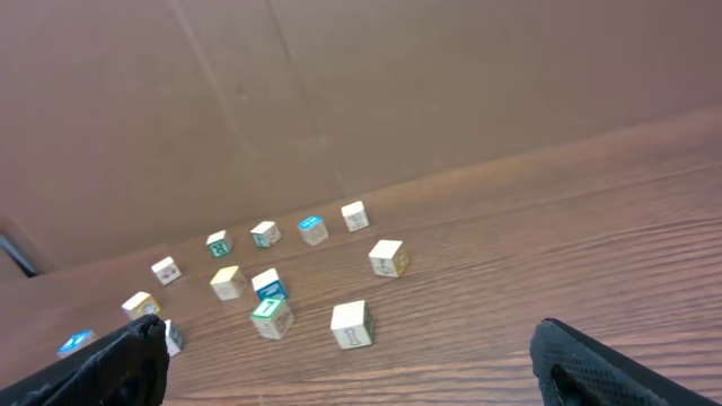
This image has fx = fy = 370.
The blue-topped cube near (313, 229) won't move. To reach it, does the white cube near (352, 323) go up or down in the image?
(A) down (B) up
(B) up
In this photo, is the gripper on the left or the right side of the blue-topped cube near (313, 229)?
(A) right (B) left
(A) right
Against the blue-topped cube near (313, 229) as a reference, what is the depth of the white cube near (352, 323) relative to the camera? Pick farther or closer.
(A) farther (B) closer
(B) closer
